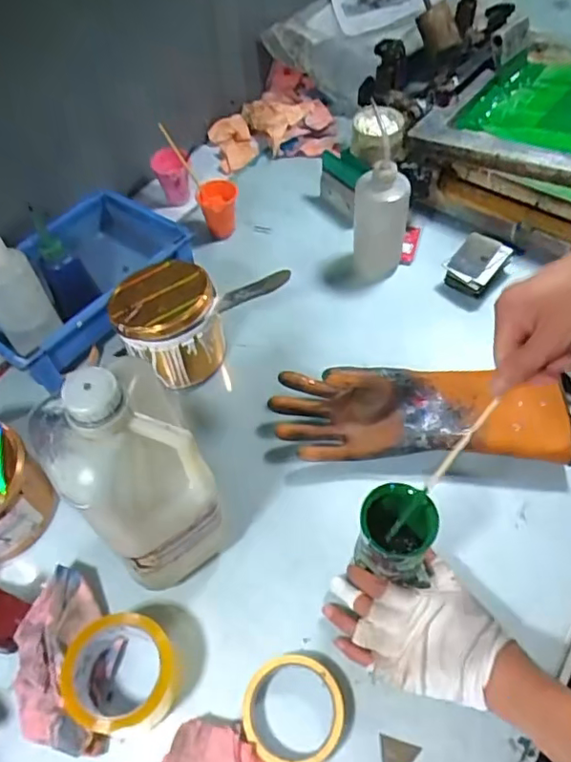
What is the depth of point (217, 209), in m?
0.897
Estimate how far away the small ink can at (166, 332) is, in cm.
75.6
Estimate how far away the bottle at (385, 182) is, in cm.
81.4
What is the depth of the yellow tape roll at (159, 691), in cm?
54.6
